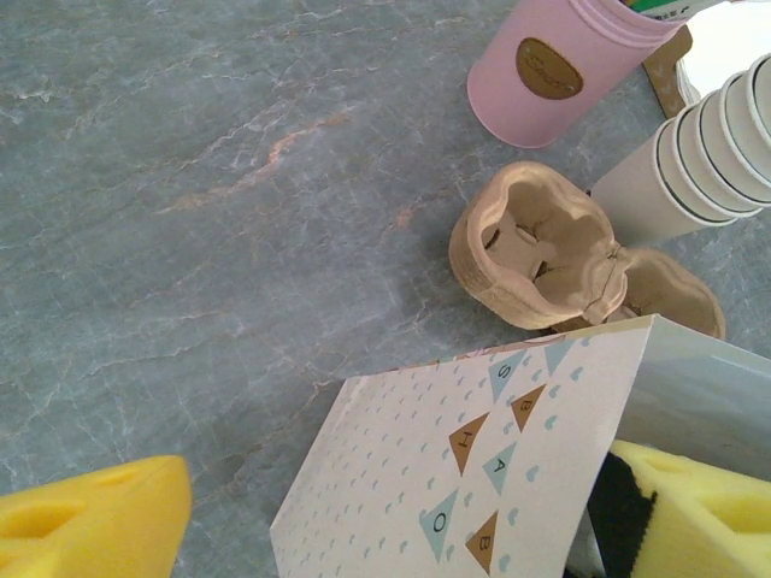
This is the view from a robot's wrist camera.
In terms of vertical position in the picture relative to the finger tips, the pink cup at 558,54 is further up.
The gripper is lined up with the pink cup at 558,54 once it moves 5 inches to the right and 3 inches up.
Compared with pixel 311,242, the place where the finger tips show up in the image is lower.
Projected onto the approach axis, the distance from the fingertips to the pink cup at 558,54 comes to 12 inches.
